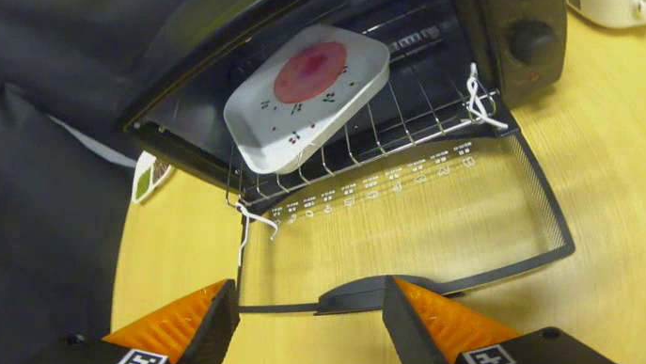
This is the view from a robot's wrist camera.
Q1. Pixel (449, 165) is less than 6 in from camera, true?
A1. No.

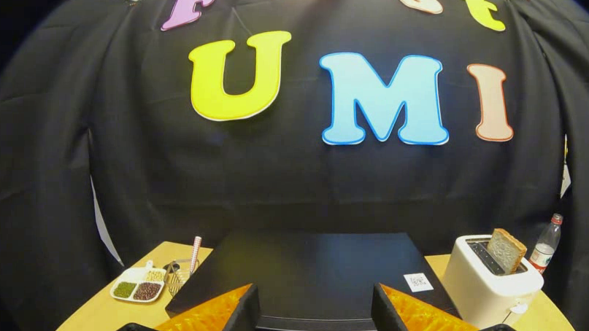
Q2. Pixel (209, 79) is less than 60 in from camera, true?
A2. Yes.

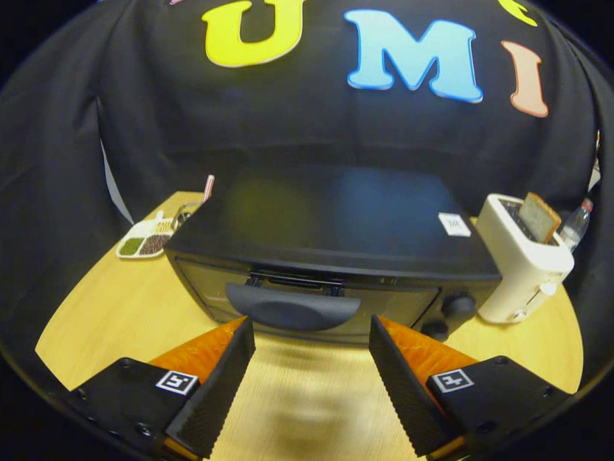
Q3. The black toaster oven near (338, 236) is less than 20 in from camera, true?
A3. Yes.

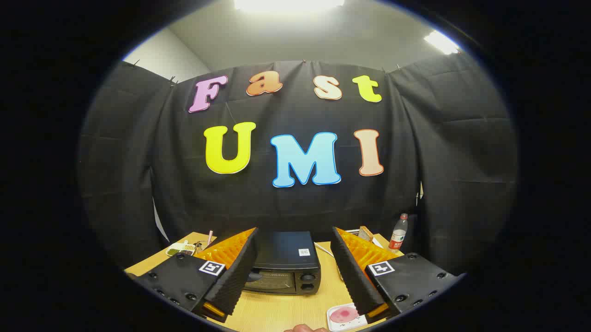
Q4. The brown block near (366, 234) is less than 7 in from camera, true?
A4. No.

